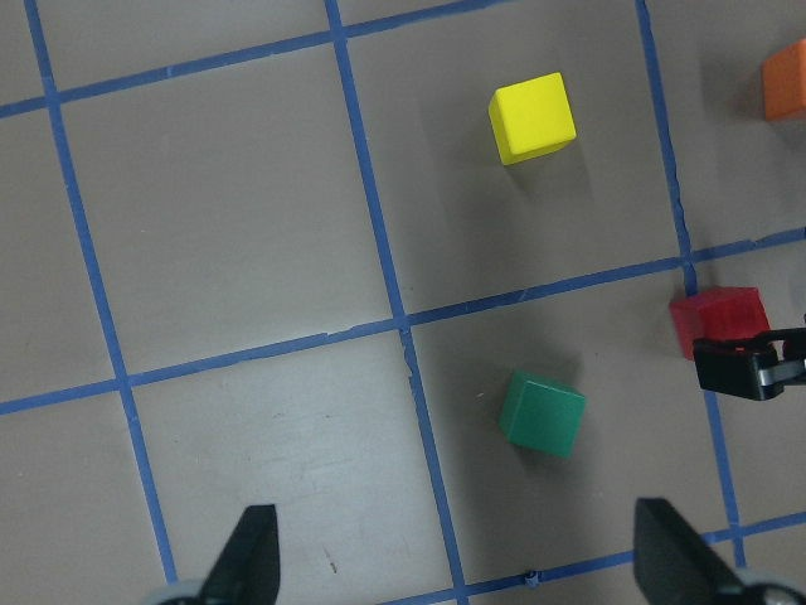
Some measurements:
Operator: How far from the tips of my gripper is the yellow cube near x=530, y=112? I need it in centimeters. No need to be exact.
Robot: I estimate 34 centimeters.
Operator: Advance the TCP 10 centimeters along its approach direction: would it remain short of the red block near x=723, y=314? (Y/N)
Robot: Y
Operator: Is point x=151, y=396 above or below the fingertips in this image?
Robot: Point x=151, y=396 appears above the fingertips in the image.
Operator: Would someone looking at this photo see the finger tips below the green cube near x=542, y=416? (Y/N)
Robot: Y.
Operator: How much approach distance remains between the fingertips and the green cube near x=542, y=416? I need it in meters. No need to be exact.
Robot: Approximately 0.28 meters.
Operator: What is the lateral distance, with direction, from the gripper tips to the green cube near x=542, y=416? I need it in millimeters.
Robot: 90 millimeters right, roughly.
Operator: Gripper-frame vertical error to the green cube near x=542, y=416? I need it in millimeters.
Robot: You'd move 57 millimeters down.
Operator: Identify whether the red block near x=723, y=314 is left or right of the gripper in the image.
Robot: right
